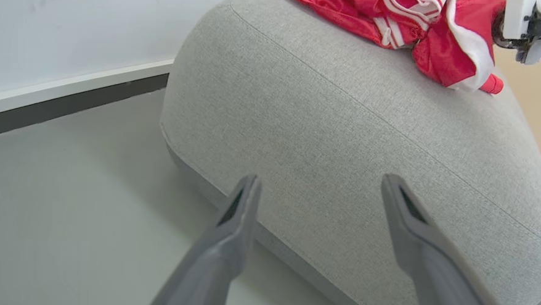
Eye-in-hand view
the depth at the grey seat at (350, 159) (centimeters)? The grey seat at (350, 159) sits about 32 cm away.
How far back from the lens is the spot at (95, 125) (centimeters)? Somewhere near 60 cm.
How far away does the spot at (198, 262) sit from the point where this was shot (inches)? Roughly 3 in.
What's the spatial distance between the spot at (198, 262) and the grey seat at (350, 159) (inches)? roughly 11 in
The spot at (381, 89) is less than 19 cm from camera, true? No
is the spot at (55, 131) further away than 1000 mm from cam No
